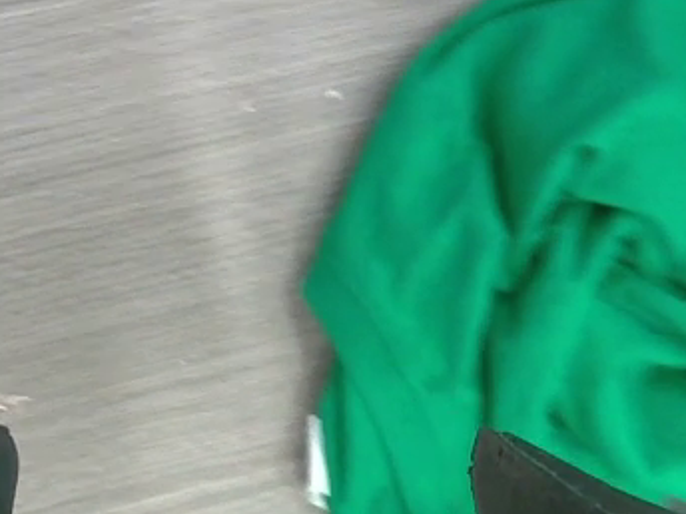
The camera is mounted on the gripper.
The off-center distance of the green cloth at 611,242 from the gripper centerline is 126 millimeters right.
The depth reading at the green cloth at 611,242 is 270 millimeters.
